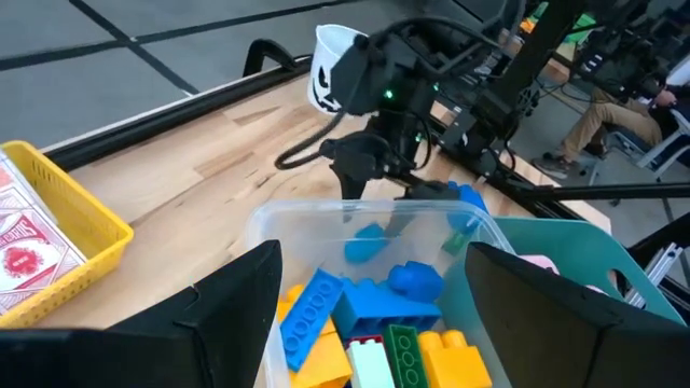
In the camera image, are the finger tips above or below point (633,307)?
above
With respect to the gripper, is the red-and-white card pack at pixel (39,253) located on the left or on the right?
left
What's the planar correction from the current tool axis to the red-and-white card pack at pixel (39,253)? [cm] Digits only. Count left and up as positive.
(+25.7, -8.1)
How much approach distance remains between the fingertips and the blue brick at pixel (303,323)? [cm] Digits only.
14.8
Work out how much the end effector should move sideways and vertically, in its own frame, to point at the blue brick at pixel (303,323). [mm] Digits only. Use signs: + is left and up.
(+48, -149)
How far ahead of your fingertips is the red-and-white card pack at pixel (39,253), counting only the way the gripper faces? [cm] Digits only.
14.7
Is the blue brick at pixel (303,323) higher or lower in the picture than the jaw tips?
lower
